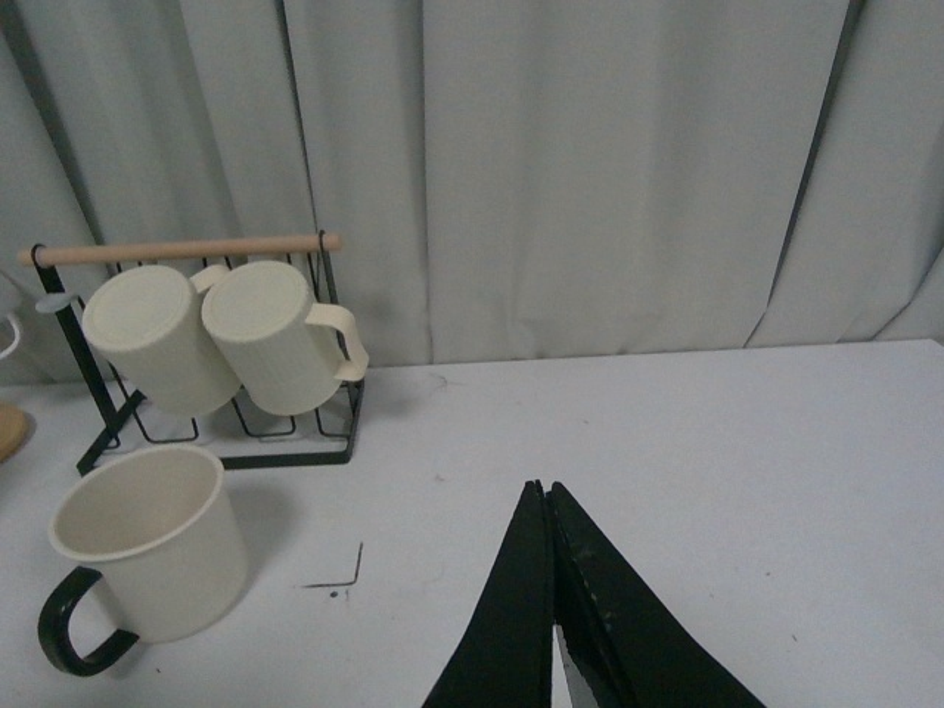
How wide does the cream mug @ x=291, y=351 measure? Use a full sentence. The real-world width of the cream mug @ x=291, y=351 is close to 76 mm.
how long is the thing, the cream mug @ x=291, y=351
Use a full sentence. The estimate for the length of the cream mug @ x=291, y=351 is 117 mm.
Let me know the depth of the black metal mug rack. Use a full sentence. Relative to the camera, the black metal mug rack sits at a depth of 559 mm.
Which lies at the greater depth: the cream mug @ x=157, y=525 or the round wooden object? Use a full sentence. In this photo, of the cream mug @ x=157, y=525 and the round wooden object, the more distant one is the round wooden object.
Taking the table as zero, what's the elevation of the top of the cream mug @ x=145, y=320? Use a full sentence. The top of the cream mug @ x=145, y=320 is 173 mm above the table.
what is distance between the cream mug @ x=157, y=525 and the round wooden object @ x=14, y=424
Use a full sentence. A string stretched from the cream mug @ x=157, y=525 to the round wooden object @ x=14, y=424 would measure 265 mm.
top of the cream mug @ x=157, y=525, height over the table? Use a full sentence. The top of the cream mug @ x=157, y=525 is 91 mm above the table.
